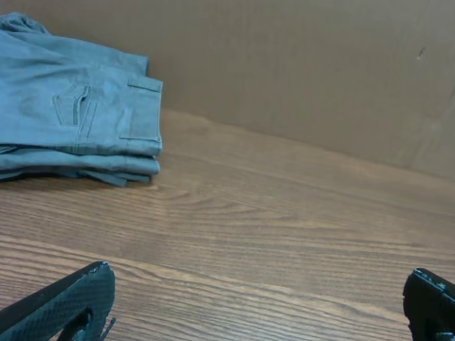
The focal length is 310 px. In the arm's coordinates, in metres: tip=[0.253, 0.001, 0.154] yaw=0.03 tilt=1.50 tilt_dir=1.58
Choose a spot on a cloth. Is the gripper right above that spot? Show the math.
Cloth: at (59, 98)
Where the gripper would land: below the picture
Gap right in the picture ~ -0.235 m
Gap up in the picture ~ 0.308 m
Picture right, in the arm's axes = (cos(yaw), sin(yaw)) = (cos(0.03), sin(0.03)) = (1.000, 0.030)
Picture up, in the arm's axes = (-sin(yaw), cos(yaw)) = (-0.030, 1.000)
Move = gap right * picture right + gap up * picture up = -0.235 * (1.000, 0.030) + 0.308 * (-0.030, 1.000) = (-0.244, 0.301) m
New position = tip + move = (0.253, 0.001) + (-0.244, 0.301) = (0.009, 0.302) m
Distance to move = sqrt((-0.244)**2 + 0.301**2) = 0.387 m
Lined up (within 0.02 m)? 0.387 >= 0.02, so no
